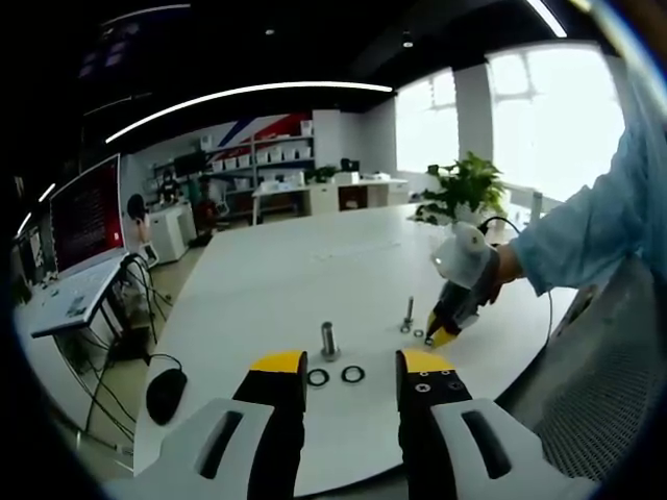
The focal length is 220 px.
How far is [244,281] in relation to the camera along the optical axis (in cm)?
56.1

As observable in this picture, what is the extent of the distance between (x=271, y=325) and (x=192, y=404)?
0.224 meters

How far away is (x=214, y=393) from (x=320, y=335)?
0.702 feet

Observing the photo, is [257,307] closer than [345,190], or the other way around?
[257,307]

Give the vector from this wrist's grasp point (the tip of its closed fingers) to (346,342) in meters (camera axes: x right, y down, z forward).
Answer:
(0.000, 0.101, 0.232)

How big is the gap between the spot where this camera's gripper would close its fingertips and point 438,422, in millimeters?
80

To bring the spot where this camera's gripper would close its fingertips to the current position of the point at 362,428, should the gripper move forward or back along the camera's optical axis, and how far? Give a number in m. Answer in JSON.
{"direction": "forward", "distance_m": 0.082}

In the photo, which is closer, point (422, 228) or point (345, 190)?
point (422, 228)

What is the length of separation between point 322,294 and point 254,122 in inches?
232.68

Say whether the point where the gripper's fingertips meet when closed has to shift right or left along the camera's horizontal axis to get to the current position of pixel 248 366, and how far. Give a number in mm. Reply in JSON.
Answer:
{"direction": "left", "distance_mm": 160}

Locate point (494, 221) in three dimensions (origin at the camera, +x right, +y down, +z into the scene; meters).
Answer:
(0.818, -0.180, 1.030)

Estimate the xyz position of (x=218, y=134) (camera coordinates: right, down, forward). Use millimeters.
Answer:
(-3387, -3096, 4406)

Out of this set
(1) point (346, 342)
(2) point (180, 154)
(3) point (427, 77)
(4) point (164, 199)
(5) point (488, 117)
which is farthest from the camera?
(2) point (180, 154)

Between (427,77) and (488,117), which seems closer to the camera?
(488,117)

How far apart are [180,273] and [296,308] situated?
2.819 m

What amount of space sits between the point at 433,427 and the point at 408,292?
17.79 inches

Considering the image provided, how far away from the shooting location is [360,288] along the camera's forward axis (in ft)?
1.698

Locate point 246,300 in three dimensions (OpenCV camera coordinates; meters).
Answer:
(-0.242, 0.112, 0.478)

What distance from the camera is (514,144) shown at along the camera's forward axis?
1765 mm

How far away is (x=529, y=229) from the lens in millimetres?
223

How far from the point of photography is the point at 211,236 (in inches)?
133.80

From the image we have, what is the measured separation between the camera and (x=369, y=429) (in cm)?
20.4

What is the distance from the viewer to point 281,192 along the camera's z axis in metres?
3.055

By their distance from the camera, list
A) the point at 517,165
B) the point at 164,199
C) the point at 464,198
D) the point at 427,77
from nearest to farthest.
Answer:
the point at 464,198 → the point at 517,165 → the point at 427,77 → the point at 164,199

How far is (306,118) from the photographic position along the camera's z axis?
16.366ft

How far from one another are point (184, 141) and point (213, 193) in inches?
84.23

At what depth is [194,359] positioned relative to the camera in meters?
0.292
